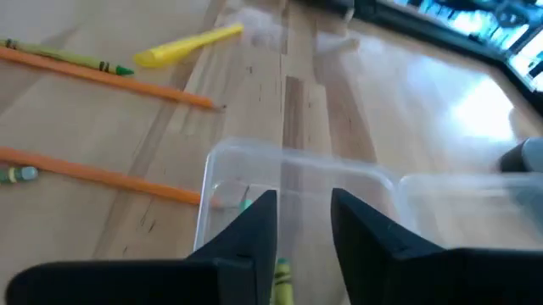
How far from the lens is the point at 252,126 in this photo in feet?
0.743

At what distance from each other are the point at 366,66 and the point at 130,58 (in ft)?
0.891

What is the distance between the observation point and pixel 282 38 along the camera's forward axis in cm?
33.6

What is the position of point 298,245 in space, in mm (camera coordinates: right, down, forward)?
(13, 57, 170)

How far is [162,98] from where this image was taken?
217mm

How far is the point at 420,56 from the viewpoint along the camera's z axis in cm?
43.1

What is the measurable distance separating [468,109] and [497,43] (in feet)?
0.987

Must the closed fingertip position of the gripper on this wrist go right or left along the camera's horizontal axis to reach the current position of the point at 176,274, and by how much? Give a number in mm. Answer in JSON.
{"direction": "left", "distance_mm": 24}

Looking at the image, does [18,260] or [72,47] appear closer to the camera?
[18,260]

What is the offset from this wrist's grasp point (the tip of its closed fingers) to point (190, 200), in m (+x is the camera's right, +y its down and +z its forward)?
(-0.063, 0.010, 0.058)

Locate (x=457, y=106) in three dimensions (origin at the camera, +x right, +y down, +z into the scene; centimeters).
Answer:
(23.8, -6.2, 36.1)

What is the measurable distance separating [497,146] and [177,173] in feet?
1.170

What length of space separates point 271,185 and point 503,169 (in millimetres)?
268

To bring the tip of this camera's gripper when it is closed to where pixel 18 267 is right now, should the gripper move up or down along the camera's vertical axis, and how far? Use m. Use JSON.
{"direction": "down", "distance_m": 0.034}

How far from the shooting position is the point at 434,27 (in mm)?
496

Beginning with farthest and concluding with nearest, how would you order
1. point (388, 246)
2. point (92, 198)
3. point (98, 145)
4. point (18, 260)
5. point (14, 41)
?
point (14, 41), point (98, 145), point (92, 198), point (18, 260), point (388, 246)

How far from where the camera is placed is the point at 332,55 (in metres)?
0.347

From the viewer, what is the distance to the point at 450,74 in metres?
0.422

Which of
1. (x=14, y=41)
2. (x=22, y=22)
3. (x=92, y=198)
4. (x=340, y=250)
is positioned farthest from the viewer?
(x=22, y=22)

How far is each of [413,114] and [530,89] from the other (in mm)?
295

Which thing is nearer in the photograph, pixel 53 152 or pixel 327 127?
pixel 53 152

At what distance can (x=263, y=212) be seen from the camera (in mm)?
83

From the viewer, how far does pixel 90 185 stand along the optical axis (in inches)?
6.21

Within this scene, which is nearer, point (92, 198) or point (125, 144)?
point (92, 198)

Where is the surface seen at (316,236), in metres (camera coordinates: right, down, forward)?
(0.025, 0.054, 0.177)

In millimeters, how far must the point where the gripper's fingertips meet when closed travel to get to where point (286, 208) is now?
78
